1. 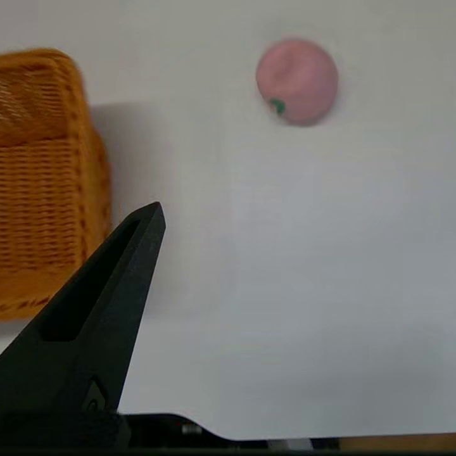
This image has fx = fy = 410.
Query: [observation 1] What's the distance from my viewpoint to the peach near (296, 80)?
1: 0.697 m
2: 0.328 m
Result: 2: 0.328 m
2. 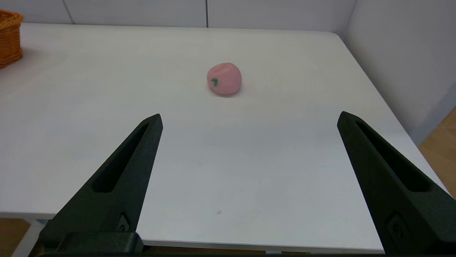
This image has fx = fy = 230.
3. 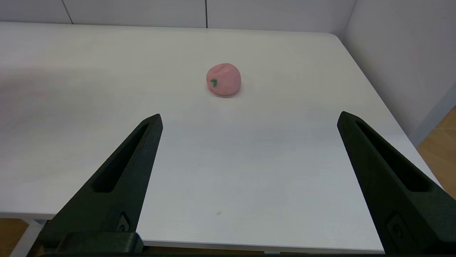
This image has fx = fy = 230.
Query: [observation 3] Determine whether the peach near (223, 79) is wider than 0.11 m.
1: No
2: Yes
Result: 1: No
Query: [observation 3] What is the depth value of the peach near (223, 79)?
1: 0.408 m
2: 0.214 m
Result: 1: 0.408 m
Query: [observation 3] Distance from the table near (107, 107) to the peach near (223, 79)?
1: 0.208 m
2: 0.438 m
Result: 1: 0.208 m
